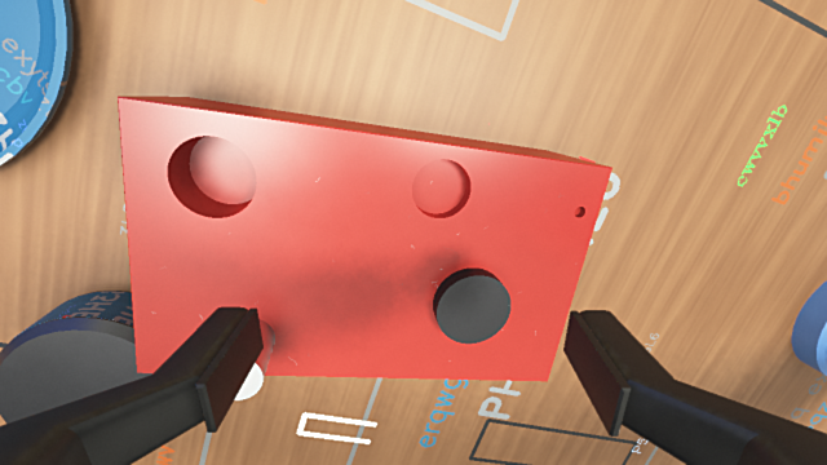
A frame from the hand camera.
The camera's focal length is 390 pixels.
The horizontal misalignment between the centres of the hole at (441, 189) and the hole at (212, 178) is 8 cm.
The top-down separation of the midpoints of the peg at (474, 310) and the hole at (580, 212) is 6 cm.
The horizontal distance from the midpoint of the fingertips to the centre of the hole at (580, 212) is 8 cm.
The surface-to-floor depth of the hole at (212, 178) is 2 cm.
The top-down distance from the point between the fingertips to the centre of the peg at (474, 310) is 5 cm.
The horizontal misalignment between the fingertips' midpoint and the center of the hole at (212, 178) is 7 cm.
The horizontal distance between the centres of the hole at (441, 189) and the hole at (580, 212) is 6 cm.
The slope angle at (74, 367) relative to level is 0°.
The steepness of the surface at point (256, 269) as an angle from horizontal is 0°.
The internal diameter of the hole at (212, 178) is 3 cm.
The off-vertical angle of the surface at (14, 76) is 90°.
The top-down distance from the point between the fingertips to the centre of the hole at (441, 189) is 3 cm.
